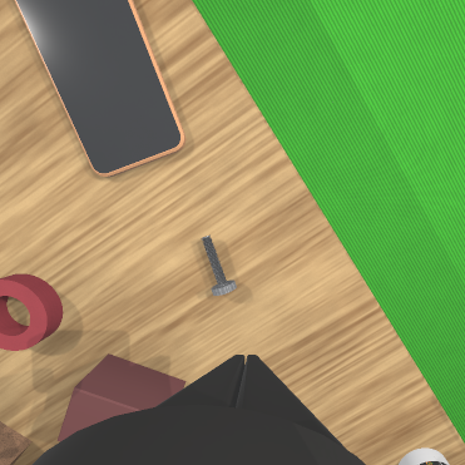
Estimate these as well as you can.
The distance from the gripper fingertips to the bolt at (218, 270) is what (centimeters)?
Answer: 13.2 centimeters in a straight line.
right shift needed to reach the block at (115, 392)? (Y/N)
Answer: N.
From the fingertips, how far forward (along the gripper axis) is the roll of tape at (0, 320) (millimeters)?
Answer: Still 125 millimeters.
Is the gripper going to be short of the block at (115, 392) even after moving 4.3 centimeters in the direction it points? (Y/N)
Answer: Y.
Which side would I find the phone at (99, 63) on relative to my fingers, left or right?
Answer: Left, judging by the image.
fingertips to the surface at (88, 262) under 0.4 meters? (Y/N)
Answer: Y.
